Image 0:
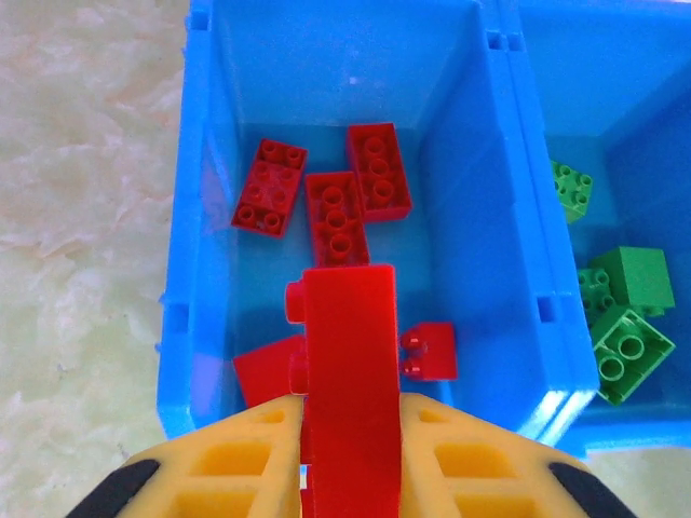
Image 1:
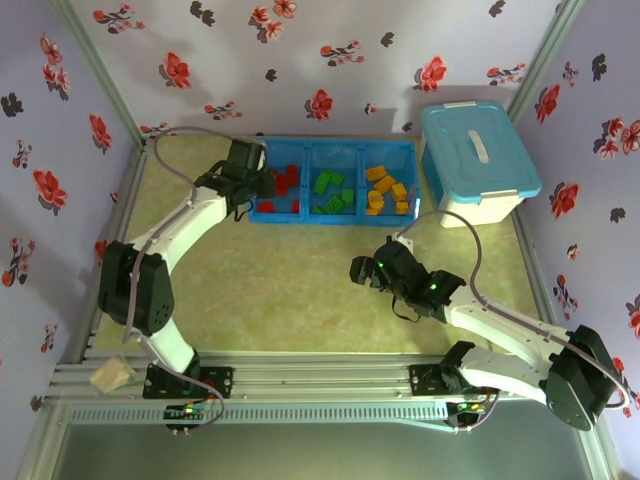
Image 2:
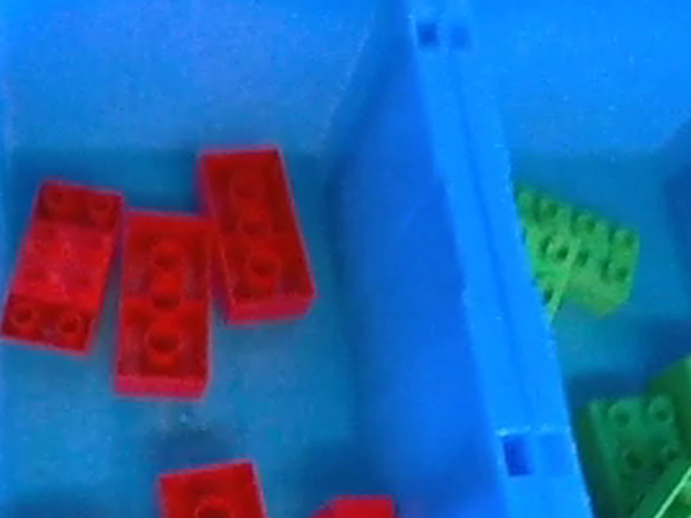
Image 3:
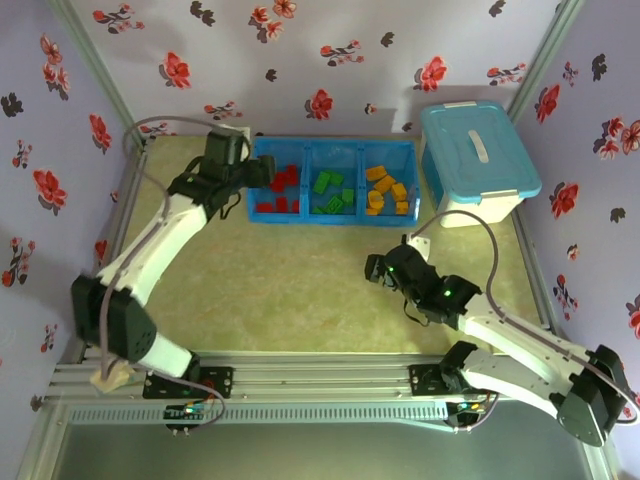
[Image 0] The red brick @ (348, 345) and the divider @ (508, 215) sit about 13.9cm from each other.
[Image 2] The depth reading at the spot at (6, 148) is 35.9cm.
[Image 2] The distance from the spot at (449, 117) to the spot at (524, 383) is 8.5cm.
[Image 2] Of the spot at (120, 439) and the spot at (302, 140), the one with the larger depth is the spot at (302, 140).
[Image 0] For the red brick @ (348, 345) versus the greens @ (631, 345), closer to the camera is the red brick.
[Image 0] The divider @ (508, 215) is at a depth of 19.3cm.
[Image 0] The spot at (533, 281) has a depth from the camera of 17.4cm.
